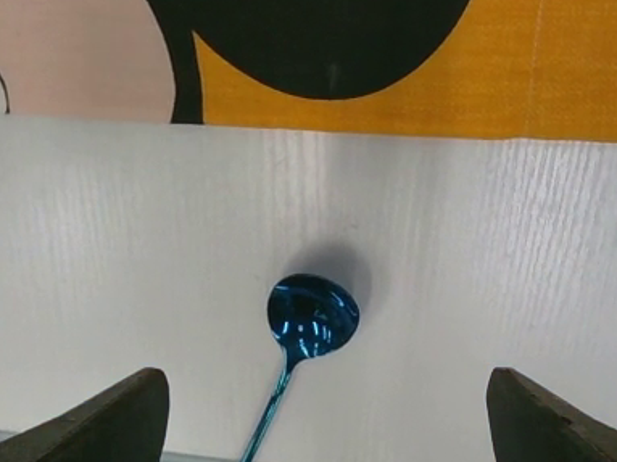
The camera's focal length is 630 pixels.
For the glossy blue spoon at (311, 313), what's the left/right correction for the gripper? Answer in centimeters.
Left 0.8 cm

How far must the jaws travel forward to reach the level of the glossy blue spoon at (311, 313)?
A: 12.8 cm
B: 7.9 cm
B

